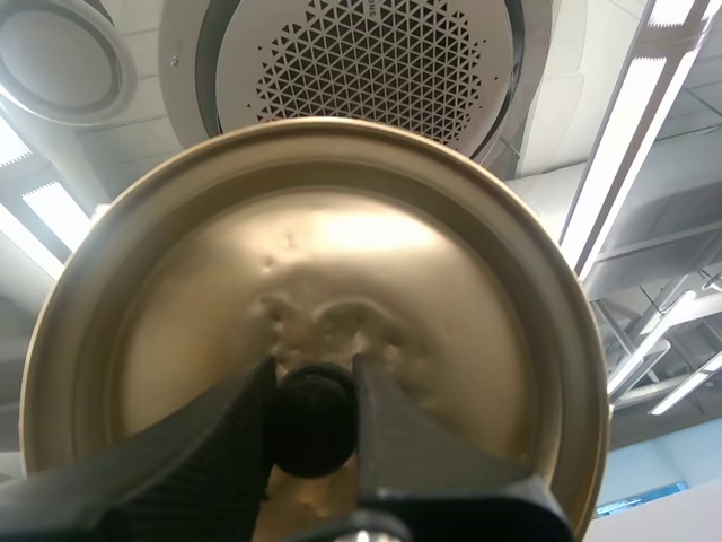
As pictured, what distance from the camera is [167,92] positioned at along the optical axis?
1.07m

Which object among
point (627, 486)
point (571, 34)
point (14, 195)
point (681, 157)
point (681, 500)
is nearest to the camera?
point (681, 500)

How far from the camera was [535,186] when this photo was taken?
9.098 feet

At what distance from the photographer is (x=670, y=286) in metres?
3.79

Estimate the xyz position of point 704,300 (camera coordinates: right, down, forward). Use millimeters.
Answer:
(2837, 266, 3671)

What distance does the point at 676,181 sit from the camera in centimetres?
249.6

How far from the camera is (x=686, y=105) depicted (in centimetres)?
289.9

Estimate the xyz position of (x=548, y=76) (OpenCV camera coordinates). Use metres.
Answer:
(0.578, -0.622, 1.401)

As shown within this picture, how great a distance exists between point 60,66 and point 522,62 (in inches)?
48.92

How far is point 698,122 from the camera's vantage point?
110.36 inches

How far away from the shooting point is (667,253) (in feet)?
9.43

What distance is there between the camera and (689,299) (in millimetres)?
3602

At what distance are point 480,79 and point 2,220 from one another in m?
1.39

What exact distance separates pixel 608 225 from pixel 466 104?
1174mm

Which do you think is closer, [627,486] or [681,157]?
[681,157]

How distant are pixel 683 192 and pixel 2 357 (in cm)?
361.1

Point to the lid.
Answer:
(339,248)

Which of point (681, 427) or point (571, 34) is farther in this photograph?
point (681, 427)
